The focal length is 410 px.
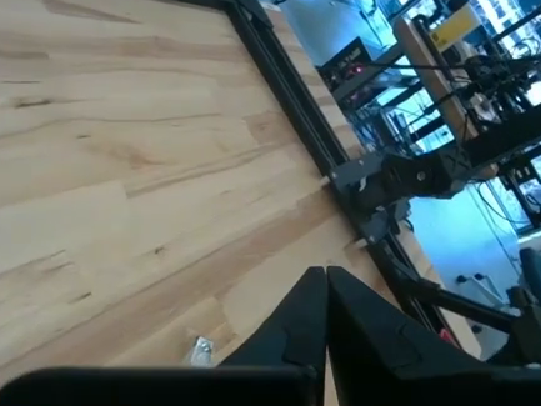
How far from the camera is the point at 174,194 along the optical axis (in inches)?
15.76

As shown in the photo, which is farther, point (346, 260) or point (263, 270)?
point (346, 260)

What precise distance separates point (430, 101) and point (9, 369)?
168.1 centimetres

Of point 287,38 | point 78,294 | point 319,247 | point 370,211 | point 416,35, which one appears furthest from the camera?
point 416,35

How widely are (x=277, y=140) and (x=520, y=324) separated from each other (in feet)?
1.26

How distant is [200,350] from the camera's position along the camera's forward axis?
325 millimetres

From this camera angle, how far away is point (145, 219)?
1.197ft

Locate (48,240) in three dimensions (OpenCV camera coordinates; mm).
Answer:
(-160, 27, 300)

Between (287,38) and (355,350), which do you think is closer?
(355,350)

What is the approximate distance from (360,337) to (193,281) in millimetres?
313

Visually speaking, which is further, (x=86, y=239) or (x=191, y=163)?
(x=191, y=163)

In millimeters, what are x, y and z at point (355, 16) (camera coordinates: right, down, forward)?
(860, -1873, 4060)

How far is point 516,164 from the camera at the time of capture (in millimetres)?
1880

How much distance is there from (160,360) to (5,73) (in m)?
0.26

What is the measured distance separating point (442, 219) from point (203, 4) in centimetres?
301.1

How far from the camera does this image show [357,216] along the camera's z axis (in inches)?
23.40

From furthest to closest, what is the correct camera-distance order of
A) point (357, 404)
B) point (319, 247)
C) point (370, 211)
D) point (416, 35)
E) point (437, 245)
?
point (437, 245) > point (416, 35) > point (370, 211) > point (319, 247) > point (357, 404)

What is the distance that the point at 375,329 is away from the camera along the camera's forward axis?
6.8 centimetres

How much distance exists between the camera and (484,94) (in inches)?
66.99

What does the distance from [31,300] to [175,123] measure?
0.24 m

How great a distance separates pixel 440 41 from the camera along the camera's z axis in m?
1.78

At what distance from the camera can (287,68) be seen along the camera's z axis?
0.66 m

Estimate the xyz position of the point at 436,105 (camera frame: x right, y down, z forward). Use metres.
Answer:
(0.674, -0.394, 1.607)
